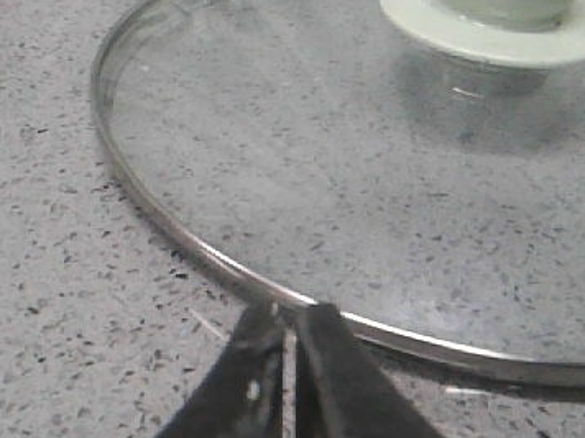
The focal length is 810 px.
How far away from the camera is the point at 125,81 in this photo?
10.48 inches

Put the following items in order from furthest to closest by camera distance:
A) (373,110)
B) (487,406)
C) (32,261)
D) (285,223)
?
(373,110) > (285,223) > (32,261) > (487,406)

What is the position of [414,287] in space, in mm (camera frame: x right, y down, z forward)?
(30, 17, 197)

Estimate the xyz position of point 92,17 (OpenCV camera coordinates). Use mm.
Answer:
(-75, -76, 302)

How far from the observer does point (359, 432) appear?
0.08 m

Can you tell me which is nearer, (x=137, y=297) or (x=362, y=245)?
(x=137, y=297)

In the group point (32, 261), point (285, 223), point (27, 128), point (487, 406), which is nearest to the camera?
point (487, 406)

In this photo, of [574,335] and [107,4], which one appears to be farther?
[107,4]

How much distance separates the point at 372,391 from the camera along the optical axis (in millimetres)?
94

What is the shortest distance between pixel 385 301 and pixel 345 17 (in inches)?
6.45

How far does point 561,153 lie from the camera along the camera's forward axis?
0.25 metres

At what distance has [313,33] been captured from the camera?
30.7 centimetres

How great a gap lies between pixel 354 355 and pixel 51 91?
183 mm

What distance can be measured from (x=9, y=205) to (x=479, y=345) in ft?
0.40

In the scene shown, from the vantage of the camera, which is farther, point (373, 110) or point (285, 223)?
point (373, 110)

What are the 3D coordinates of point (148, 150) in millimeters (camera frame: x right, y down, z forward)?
(-42, -20, 234)

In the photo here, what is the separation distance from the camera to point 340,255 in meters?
0.20

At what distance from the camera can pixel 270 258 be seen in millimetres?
202

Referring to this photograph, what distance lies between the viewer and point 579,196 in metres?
0.23

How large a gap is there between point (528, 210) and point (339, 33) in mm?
118

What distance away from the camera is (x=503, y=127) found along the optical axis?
0.862ft

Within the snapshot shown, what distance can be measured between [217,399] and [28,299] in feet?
0.35
